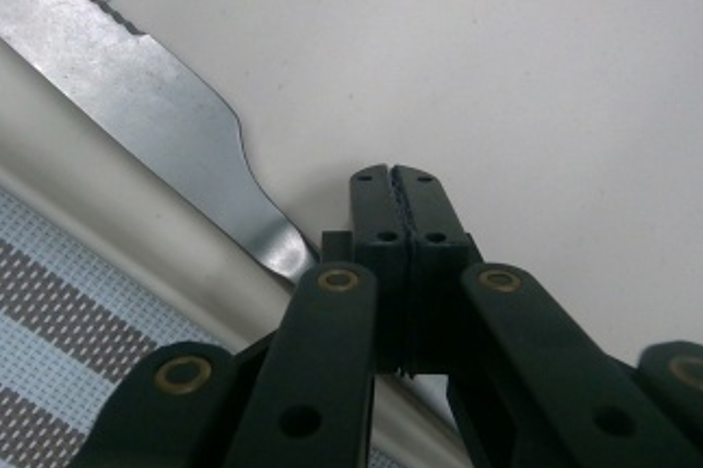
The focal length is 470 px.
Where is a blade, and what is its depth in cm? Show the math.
Location: (144, 96)
Edges: (104, 130), (170, 54)
Apparent size = sqrt((170 - 104)**2 + (130 - 54)**2) = 101 px
Actual size ~ 2.1 cm
Distance from the camera = focal length * actual size / apparent size = 470 * 2.1 / 101 = 9.8 cm
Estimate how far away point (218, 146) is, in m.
0.101
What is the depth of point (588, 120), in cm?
12.7
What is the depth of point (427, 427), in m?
0.103
